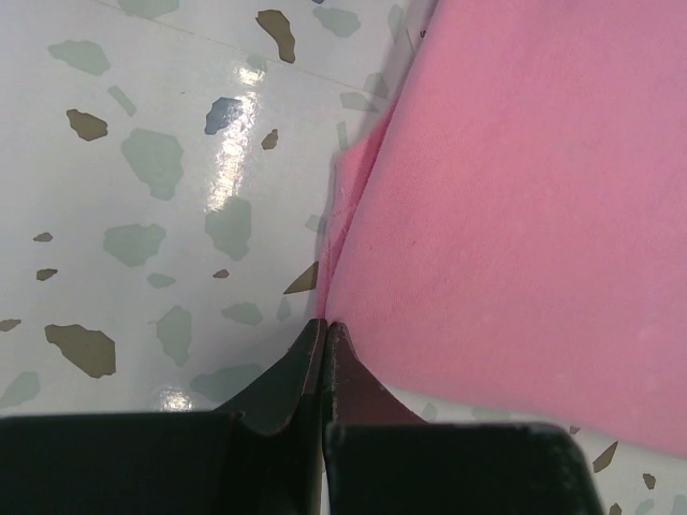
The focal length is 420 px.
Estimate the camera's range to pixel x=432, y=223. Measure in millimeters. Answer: 159 millimeters
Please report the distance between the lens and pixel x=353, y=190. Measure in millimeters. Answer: 155 millimeters
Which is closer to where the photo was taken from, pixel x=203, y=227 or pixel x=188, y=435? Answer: pixel x=188, y=435
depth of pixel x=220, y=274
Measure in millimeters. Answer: 147 millimeters
